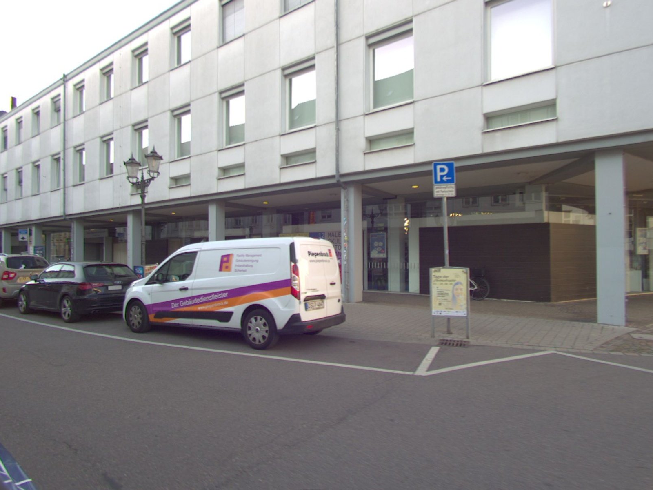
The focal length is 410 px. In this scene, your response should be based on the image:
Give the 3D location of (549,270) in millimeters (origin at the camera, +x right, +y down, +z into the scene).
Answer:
(6159, 688, 11446)

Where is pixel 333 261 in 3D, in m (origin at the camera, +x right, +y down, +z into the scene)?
(0.13, 0.28, 7.39)

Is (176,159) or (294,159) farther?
(176,159)

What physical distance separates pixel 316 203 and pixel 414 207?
456 centimetres

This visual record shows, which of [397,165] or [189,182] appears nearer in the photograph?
[397,165]

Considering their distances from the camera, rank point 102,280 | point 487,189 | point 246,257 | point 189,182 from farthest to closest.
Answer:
point 189,182, point 487,189, point 102,280, point 246,257

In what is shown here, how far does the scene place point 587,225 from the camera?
12.4 m

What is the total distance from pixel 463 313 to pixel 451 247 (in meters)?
5.96

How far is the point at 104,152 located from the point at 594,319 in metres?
22.0

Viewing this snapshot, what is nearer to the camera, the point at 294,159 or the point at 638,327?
the point at 638,327

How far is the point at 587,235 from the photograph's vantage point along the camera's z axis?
12405mm

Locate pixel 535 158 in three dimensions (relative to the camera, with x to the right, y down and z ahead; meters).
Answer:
(4.65, -1.88, 9.25)

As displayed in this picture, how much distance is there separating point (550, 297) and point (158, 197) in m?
15.1

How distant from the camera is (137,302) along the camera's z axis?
801cm

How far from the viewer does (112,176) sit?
802 inches

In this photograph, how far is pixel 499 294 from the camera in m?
12.2

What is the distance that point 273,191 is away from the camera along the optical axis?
13.7 metres

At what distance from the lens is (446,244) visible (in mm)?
13102

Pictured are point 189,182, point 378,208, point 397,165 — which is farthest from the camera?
point 378,208

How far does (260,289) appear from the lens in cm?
650

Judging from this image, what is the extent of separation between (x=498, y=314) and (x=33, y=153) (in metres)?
29.6

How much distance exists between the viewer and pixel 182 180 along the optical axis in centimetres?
1699

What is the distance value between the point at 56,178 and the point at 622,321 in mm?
28423
